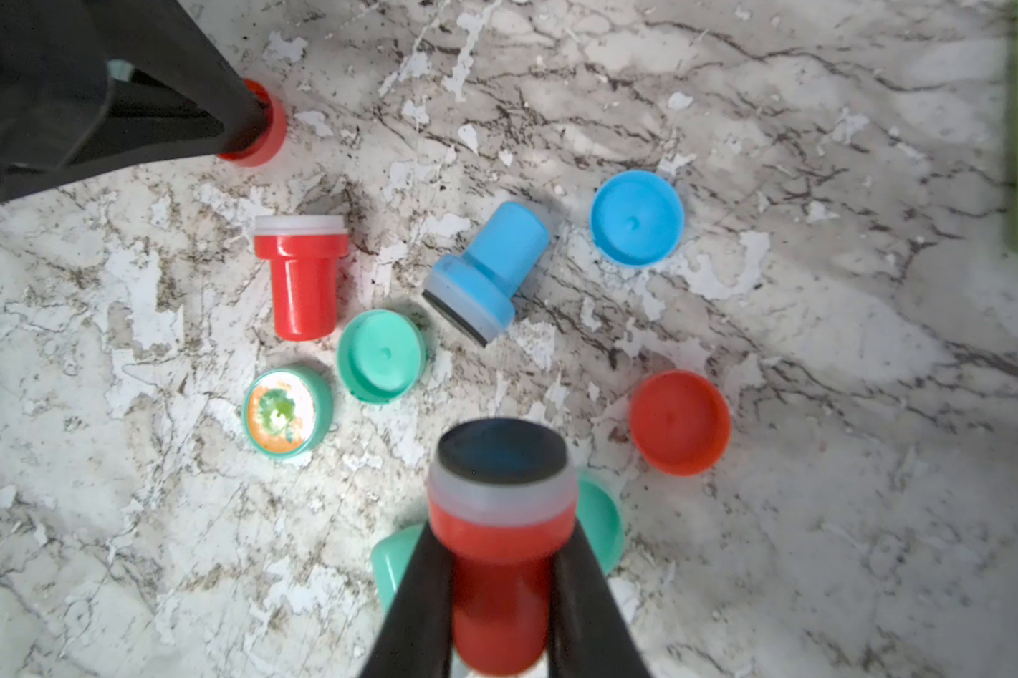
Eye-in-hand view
Do you know how wide the spare red cap is?
(a) 1 cm
(b) 3 cm
(c) 6 cm
Answer: b
Of the red stamp and the spare red cap, which one is farther from the camera?
(a) the spare red cap
(b) the red stamp
Answer: a
